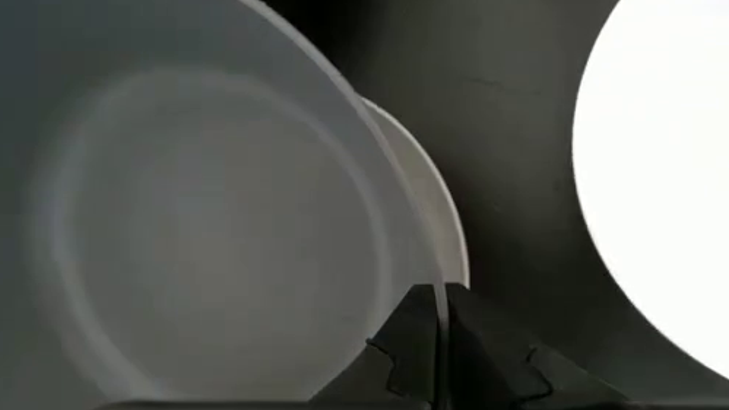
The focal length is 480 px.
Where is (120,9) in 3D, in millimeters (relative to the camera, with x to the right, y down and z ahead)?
(-57, -46, 115)

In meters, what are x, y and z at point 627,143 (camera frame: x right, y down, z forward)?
(0.089, -0.021, 0.156)

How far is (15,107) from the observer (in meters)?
0.14

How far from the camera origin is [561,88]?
204 millimetres

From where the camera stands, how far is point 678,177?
16.0 cm

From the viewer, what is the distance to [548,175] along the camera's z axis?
0.669 ft

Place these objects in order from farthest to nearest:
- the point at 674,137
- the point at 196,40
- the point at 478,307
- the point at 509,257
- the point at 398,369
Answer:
the point at 509,257, the point at 674,137, the point at 196,40, the point at 478,307, the point at 398,369

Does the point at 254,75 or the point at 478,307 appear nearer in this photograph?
the point at 478,307

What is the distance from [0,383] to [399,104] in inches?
7.25

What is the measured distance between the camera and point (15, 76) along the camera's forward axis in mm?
130

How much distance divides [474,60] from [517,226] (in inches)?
3.14

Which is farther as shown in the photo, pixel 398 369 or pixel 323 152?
pixel 323 152

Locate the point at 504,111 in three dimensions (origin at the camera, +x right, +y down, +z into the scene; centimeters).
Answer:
(6.4, -4.2, 21.3)

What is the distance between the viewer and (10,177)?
14.5 cm

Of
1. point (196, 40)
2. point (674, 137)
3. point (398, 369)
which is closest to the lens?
point (398, 369)

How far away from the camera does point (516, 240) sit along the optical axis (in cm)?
20.7

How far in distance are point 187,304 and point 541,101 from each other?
0.540ft

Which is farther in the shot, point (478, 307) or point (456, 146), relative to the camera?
point (456, 146)

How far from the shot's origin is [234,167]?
0.454ft

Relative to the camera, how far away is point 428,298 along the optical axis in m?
0.09

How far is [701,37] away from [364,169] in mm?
130

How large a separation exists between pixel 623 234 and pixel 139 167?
0.15m

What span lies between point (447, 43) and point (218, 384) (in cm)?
17.6
